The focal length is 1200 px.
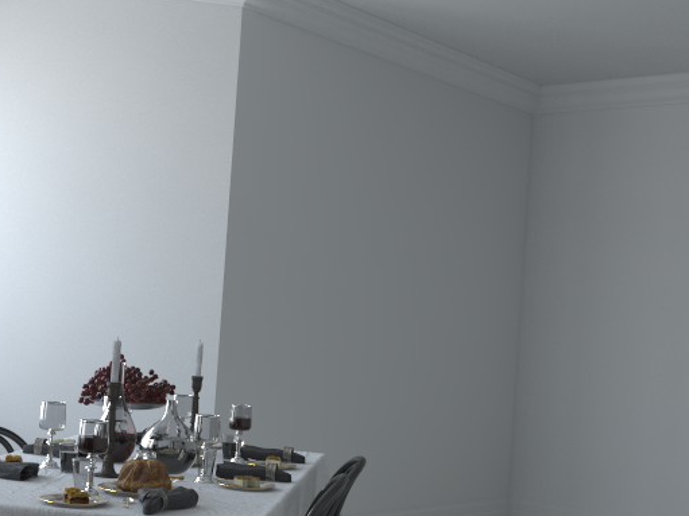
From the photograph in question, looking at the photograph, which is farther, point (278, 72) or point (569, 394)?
point (569, 394)

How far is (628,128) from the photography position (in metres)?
9.00

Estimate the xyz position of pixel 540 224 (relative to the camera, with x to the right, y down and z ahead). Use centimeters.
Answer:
(150, -26, 937)

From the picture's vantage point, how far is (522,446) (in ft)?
30.4

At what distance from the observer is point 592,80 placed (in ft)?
29.6

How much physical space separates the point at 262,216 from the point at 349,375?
132 centimetres

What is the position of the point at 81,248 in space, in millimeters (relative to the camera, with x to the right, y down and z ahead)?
(-1447, -53, 6505)

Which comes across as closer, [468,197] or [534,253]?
[468,197]

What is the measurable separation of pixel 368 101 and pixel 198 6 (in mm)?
1480

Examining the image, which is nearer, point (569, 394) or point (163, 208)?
point (163, 208)

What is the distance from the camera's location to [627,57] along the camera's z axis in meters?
8.28

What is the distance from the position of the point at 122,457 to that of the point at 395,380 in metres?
4.13

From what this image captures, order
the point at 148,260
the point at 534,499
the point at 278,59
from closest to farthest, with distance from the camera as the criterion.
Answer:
the point at 148,260 < the point at 278,59 < the point at 534,499

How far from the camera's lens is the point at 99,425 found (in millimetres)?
3237

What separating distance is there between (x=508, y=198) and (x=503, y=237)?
31cm

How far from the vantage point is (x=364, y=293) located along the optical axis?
25.5 ft

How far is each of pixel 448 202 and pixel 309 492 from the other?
452 cm

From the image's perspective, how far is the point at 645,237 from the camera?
29.0 feet

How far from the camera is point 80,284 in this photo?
256 inches

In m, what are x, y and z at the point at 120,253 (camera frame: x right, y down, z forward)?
(-1.24, -0.02, 6.56)

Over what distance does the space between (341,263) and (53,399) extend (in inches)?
81.9

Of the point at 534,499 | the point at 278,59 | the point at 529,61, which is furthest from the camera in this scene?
the point at 534,499

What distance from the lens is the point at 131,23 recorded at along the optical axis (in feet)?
21.8
